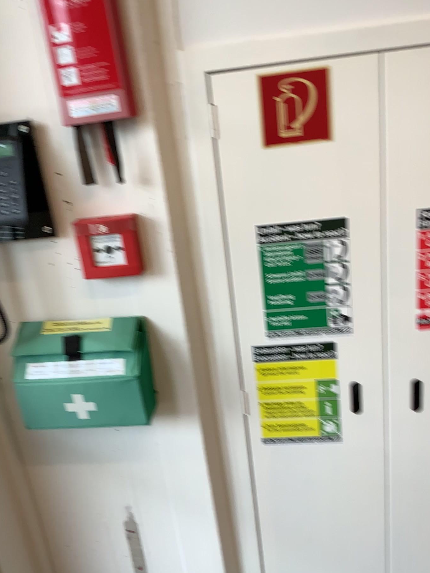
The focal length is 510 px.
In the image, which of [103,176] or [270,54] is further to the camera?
[103,176]

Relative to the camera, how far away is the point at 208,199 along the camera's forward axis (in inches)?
44.6

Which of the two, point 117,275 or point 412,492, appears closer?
point 117,275

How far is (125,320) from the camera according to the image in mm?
1186

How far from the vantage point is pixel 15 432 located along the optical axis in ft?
4.41

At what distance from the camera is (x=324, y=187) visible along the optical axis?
110cm

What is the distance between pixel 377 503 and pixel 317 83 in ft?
3.53

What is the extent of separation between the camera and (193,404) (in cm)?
127

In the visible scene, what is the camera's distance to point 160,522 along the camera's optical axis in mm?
1407

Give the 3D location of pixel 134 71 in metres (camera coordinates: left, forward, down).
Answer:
(0.16, 1.02, -0.43)

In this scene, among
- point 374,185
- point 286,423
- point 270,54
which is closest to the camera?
point 270,54

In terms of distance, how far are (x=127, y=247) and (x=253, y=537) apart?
91cm

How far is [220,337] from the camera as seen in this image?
1245 millimetres

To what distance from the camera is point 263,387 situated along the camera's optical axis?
1.28 metres

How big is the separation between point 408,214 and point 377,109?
0.76ft

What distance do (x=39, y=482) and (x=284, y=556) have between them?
2.36ft

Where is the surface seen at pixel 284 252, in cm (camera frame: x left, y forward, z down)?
(-16, 116, -8)

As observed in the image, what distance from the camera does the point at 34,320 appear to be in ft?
4.04

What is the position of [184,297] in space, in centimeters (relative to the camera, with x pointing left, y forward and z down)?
(7, 119, 3)

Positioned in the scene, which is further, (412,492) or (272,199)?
(412,492)

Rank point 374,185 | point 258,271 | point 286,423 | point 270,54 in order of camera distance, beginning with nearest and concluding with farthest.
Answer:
point 270,54 < point 374,185 < point 258,271 < point 286,423

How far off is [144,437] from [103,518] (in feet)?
1.00

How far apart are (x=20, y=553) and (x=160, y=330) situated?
30.3 inches
